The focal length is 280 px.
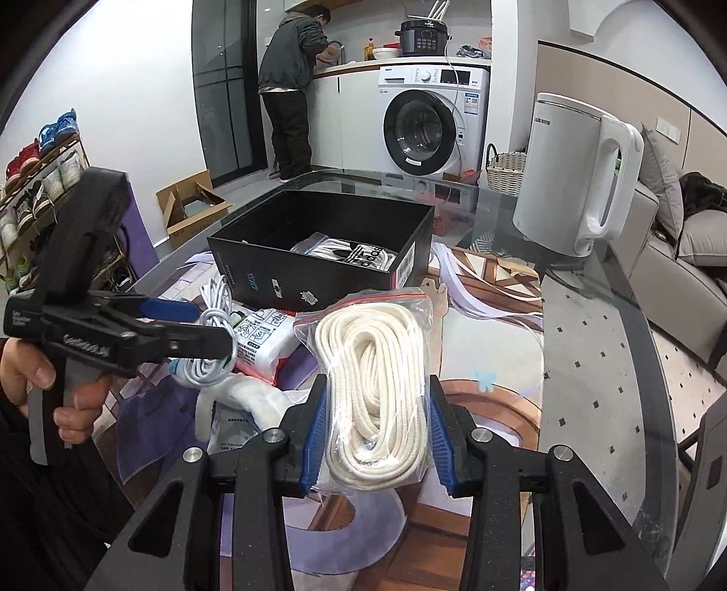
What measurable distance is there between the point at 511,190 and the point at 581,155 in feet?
2.624

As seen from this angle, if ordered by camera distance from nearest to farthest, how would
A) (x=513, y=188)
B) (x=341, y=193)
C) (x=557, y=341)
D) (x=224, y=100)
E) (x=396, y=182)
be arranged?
(x=341, y=193) → (x=396, y=182) → (x=557, y=341) → (x=513, y=188) → (x=224, y=100)

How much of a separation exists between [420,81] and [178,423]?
1.563 metres

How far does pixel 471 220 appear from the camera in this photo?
415 mm

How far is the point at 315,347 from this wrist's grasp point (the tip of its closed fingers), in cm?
3.7

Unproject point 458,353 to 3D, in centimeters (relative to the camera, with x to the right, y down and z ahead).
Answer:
(6.4, 3.0, 21.1)

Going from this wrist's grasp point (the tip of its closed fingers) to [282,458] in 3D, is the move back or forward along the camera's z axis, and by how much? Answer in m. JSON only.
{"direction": "back", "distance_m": 0.059}

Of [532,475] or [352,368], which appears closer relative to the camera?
[532,475]

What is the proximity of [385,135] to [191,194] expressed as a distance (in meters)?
1.101

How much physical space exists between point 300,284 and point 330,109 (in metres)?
1.982

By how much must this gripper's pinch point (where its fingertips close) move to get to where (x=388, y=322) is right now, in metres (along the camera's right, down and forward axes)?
(0.004, -0.033, 0.001)

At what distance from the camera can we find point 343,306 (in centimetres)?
14.8

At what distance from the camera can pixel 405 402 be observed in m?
0.106

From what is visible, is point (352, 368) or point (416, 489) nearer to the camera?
point (352, 368)

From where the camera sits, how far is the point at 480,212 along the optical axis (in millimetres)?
435

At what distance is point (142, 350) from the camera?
0.091m

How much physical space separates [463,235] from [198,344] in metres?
0.359

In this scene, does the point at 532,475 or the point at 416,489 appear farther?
the point at 416,489

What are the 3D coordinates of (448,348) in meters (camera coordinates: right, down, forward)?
(0.056, 0.026, 0.215)

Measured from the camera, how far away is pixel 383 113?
126.6 centimetres

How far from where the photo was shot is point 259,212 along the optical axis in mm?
259

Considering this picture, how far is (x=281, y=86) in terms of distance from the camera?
1.310 m

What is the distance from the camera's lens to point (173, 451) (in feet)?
0.470

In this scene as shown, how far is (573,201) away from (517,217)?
0.351ft

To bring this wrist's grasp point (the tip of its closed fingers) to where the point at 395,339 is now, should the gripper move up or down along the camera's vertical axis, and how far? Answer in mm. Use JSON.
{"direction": "up", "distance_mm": 26}

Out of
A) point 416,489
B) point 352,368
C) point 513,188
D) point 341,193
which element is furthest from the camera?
point 513,188

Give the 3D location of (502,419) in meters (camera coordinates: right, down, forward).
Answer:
(0.085, 0.071, 0.167)
